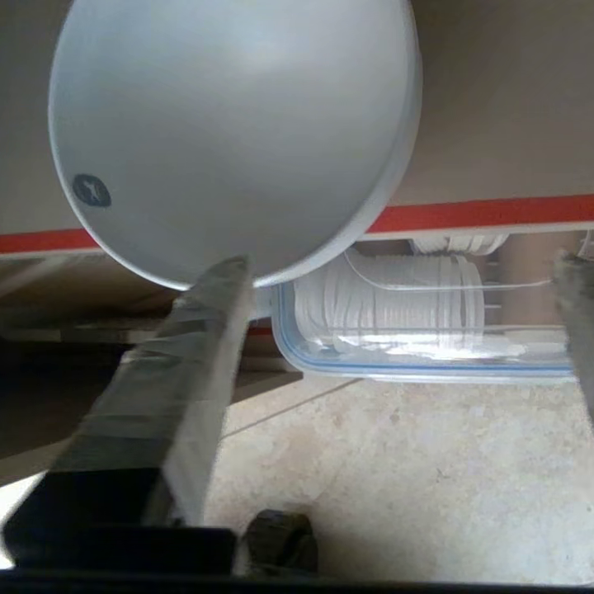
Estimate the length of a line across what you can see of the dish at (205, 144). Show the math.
Actual size: about 11.8 cm
Endpoints: (50, 144), (413, 144)
Size in pixels = 413 - 50 = 363 px
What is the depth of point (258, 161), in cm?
20.1
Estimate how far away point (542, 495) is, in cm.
64.6
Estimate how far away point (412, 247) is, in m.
0.412
